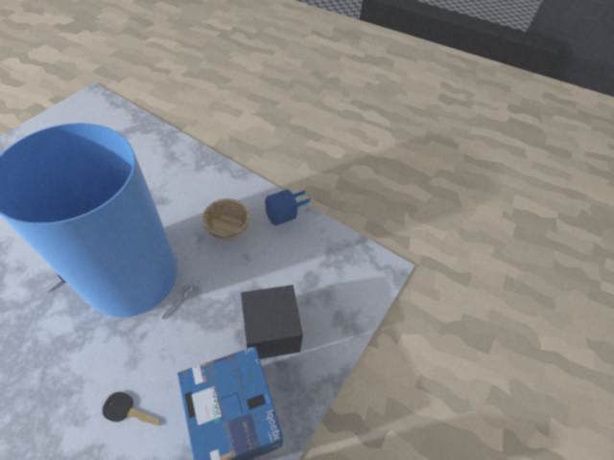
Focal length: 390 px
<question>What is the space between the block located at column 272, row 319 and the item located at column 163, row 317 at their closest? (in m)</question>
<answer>around 0.058 meters</answer>
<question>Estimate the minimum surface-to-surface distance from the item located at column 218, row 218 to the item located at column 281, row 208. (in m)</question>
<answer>around 0.021 meters</answer>
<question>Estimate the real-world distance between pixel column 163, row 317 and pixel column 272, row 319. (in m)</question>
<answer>around 0.118 meters</answer>
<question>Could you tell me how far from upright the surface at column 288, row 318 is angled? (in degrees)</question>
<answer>around 90°</answer>
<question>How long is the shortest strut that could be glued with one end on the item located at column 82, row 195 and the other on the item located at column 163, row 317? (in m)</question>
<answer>around 0.013 meters</answer>
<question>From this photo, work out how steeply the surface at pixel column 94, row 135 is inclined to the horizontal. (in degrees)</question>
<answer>around 90°</answer>
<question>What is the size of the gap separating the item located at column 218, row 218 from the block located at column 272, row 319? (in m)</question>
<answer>around 0.081 meters</answer>
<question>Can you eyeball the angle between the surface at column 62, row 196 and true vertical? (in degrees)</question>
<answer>around 1°</answer>
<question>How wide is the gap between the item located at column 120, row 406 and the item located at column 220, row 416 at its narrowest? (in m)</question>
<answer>around 0.029 meters</answer>
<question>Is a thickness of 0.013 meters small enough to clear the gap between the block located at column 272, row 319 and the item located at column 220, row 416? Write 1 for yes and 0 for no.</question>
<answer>0</answer>
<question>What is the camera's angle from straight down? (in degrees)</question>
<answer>around 35°</answer>
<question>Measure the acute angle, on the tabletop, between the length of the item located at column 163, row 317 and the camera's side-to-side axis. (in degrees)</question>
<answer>around 56°</answer>
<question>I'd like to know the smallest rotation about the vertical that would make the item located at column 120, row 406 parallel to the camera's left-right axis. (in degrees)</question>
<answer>around 20°</answer>
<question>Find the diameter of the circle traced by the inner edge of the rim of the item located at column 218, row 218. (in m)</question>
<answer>around 0.045 meters</answer>
